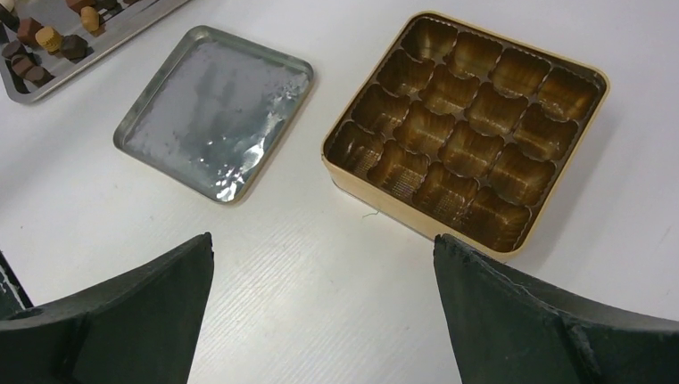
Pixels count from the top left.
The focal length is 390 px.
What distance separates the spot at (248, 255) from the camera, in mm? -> 371mm
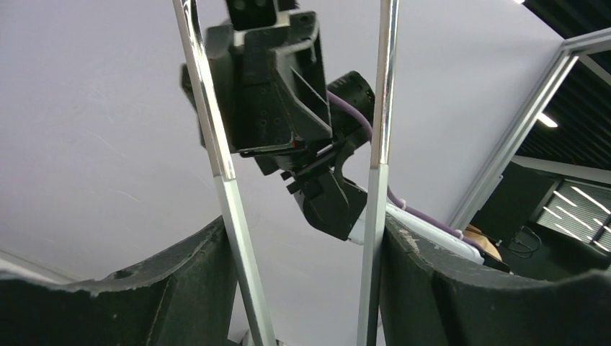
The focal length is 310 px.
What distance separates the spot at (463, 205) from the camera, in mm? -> 734mm
